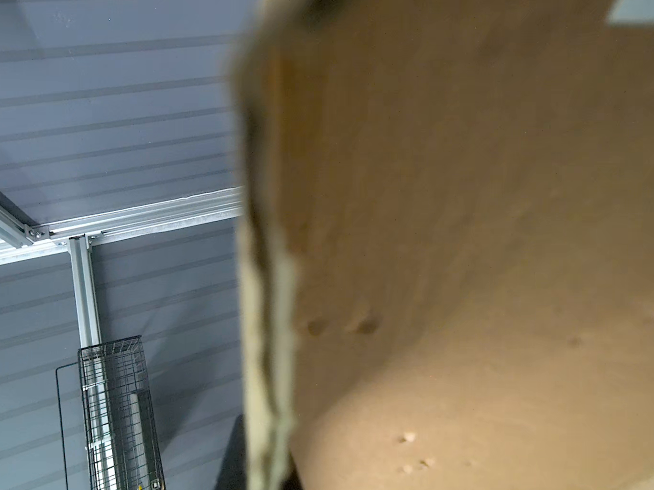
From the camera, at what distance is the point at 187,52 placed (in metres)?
0.351

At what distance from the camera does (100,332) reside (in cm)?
53.3

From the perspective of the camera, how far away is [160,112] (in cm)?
41.2

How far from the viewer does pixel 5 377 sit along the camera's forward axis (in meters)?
0.454

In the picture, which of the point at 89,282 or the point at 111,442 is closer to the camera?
the point at 111,442

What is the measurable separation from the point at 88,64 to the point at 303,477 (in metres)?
0.410

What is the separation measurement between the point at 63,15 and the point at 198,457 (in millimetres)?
633

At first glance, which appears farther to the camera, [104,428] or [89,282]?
[89,282]

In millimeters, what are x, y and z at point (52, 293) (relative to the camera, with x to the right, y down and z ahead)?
(-521, 88, 518)

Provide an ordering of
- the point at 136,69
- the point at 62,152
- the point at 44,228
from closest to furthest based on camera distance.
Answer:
the point at 136,69
the point at 62,152
the point at 44,228

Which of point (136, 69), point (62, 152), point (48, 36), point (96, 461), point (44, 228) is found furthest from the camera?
point (44, 228)

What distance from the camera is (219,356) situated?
60.8 cm

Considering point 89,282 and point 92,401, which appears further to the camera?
point 89,282

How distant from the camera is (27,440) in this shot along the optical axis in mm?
445

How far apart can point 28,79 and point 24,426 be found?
0.522m

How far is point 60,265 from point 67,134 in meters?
0.297

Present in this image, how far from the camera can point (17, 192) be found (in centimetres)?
41.8

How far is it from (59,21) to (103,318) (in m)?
0.473

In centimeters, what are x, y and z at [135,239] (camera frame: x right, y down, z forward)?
(-40.4, -1.1, 60.8)

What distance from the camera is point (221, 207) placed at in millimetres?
687

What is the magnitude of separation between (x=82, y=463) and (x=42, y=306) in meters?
0.269

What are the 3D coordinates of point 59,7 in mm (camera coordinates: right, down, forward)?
(-243, -205, 251)

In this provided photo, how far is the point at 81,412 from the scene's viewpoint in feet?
1.593
